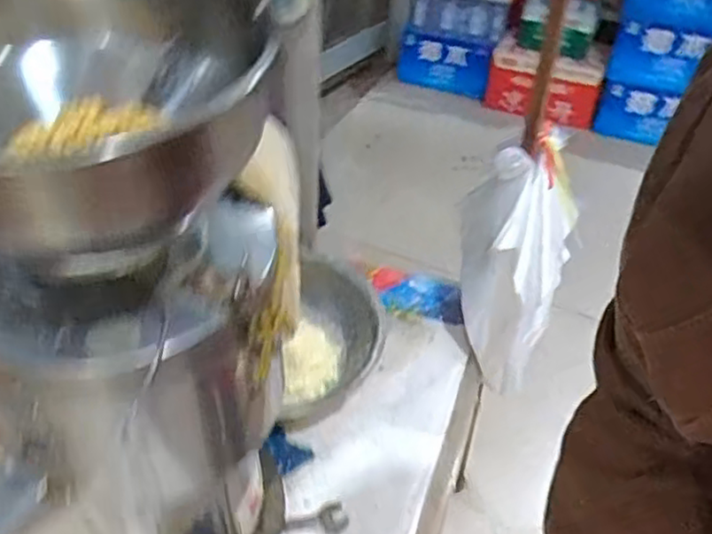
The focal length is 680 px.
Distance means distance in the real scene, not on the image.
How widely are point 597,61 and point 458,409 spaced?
2017mm

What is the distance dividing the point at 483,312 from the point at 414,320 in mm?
136

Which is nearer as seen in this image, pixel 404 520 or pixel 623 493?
pixel 623 493

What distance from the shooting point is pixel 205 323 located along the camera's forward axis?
43.2 cm

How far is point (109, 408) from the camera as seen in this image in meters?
0.44

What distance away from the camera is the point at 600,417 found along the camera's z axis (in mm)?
433

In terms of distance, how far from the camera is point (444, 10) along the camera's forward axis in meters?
2.52

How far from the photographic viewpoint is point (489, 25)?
2637 millimetres

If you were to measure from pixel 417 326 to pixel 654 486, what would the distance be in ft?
2.13

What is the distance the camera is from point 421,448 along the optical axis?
0.89 m

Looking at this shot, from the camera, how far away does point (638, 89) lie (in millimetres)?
2402

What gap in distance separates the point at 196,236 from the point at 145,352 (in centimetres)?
9.4

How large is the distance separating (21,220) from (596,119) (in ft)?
8.02

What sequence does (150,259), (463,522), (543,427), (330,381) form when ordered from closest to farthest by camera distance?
(150,259) < (330,381) < (463,522) < (543,427)

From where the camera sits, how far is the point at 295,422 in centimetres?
88.7

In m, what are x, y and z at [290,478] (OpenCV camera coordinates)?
(-0.083, 0.265, 0.846)

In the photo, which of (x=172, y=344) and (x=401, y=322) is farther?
(x=401, y=322)

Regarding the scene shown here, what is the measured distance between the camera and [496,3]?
100.02 inches

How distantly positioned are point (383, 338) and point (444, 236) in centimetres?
115.6

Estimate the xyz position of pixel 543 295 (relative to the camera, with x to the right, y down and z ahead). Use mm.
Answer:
(246, 37, 906)

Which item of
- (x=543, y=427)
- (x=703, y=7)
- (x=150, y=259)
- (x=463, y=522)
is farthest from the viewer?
(x=703, y=7)

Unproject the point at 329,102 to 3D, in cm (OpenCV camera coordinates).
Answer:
(-10.9, -67.8, 277.2)
